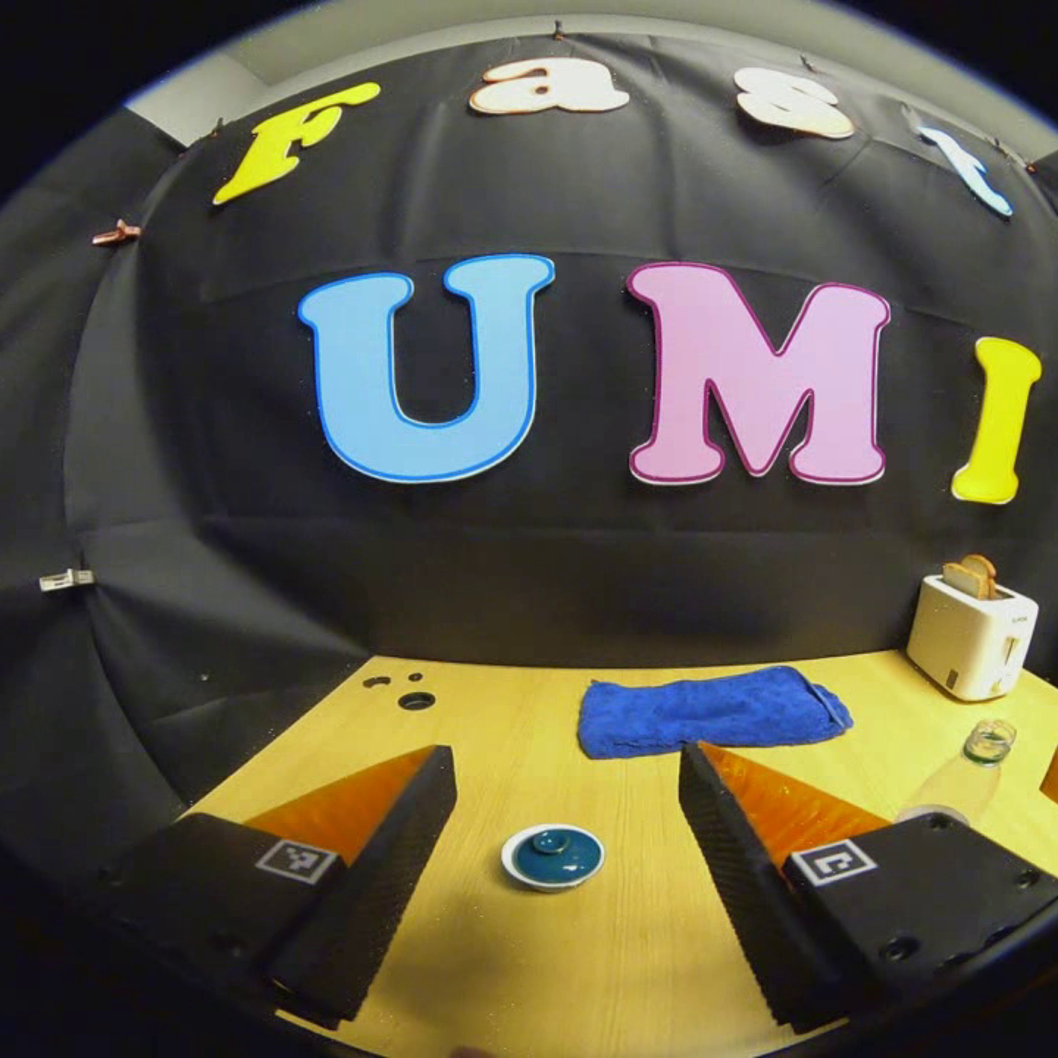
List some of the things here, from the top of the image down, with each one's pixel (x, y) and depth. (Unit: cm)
- pink letter: [709, 340], 48.8 cm
- blue letter: [363, 420], 55.2 cm
- blue towel: [772, 706], 53.0 cm

